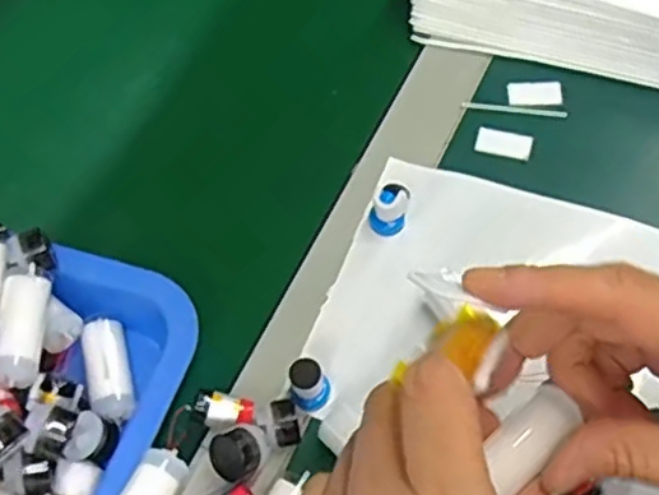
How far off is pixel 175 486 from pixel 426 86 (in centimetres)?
26.1

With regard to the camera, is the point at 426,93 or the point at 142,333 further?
the point at 426,93

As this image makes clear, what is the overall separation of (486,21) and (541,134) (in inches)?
3.15

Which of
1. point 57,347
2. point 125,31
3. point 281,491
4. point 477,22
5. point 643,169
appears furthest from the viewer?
point 125,31

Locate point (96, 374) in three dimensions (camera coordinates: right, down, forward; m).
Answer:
(-0.110, 0.060, 0.374)

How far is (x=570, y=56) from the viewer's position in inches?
17.73

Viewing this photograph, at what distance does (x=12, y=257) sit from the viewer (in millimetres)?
373

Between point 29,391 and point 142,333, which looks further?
point 142,333

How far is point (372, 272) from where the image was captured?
1.300 ft

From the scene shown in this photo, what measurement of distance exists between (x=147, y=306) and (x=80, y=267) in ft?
0.133

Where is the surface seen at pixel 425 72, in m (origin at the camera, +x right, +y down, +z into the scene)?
(0.057, -0.104, 0.458)

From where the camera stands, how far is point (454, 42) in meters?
0.468

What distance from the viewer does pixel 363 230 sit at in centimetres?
41.0

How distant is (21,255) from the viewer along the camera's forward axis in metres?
0.373

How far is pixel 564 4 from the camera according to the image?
1.436 ft

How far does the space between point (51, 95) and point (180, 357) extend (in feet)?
0.805

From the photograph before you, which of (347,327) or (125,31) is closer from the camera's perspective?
(347,327)

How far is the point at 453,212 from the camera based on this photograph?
412mm

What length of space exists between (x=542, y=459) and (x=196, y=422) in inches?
6.42

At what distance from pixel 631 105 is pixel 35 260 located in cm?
33.0

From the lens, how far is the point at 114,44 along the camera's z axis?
0.543 meters

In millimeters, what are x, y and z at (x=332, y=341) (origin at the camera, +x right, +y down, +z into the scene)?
(1, 46, 380)

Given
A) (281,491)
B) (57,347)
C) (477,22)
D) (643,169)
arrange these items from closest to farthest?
(281,491) → (57,347) → (643,169) → (477,22)
